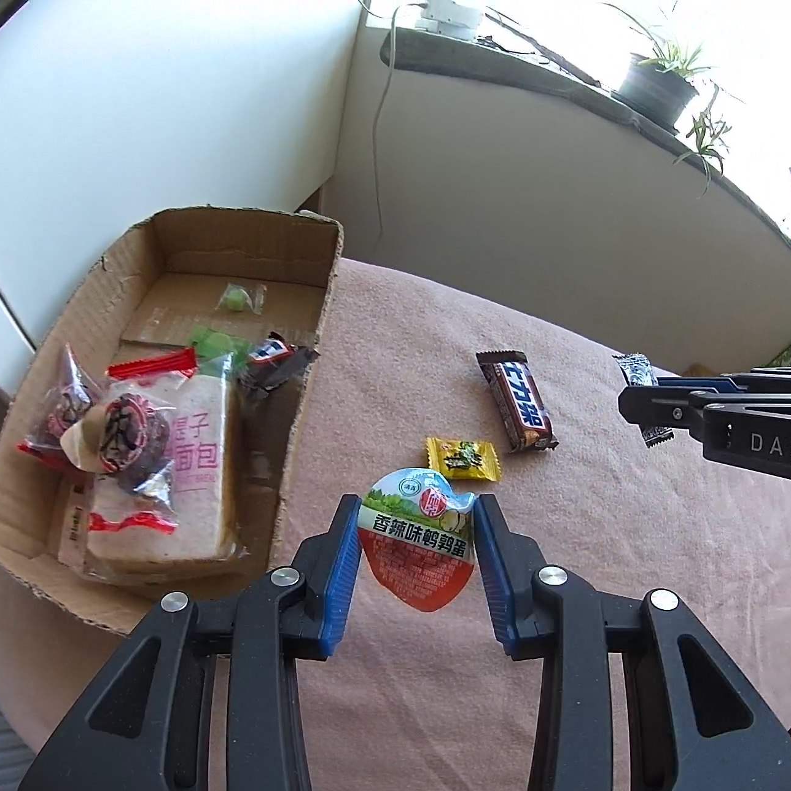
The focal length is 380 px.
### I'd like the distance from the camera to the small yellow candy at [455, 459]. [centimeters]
21.8

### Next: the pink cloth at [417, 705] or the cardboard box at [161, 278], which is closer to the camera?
pink cloth

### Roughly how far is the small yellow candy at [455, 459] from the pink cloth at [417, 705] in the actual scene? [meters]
0.141

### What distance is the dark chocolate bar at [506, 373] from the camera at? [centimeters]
24.7

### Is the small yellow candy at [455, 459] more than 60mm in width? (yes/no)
no

